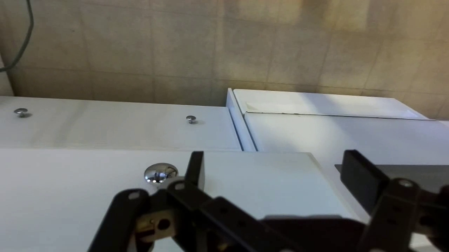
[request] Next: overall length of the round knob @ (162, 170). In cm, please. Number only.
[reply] 2.9
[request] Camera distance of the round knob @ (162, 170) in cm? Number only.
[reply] 23.7
